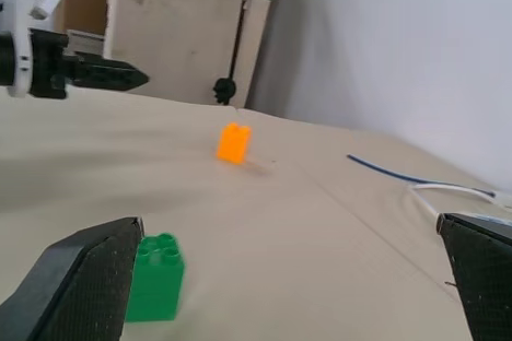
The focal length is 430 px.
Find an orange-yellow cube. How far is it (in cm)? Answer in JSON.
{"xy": [233, 143], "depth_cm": 53.1}
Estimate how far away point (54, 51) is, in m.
0.36
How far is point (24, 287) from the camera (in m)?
0.07
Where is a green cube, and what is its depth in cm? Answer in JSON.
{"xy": [159, 269], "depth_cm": 23.4}
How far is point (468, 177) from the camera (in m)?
0.80
